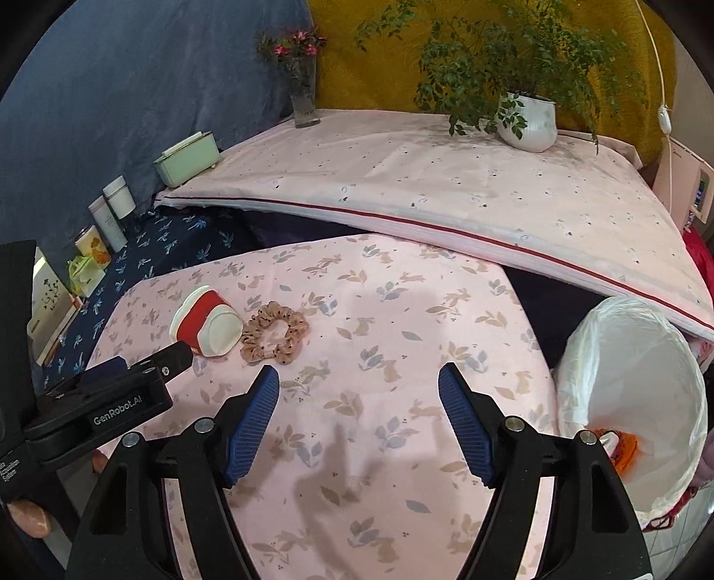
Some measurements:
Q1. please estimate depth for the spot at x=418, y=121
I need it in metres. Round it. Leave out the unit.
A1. 0.70

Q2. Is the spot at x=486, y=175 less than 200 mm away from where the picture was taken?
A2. nope

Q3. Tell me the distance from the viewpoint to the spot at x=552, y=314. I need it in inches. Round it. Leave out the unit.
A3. 11

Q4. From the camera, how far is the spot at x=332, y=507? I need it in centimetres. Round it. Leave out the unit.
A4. 16

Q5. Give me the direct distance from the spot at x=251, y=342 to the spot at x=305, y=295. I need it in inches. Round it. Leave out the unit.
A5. 3

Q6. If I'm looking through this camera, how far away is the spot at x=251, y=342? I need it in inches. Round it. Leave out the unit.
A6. 11

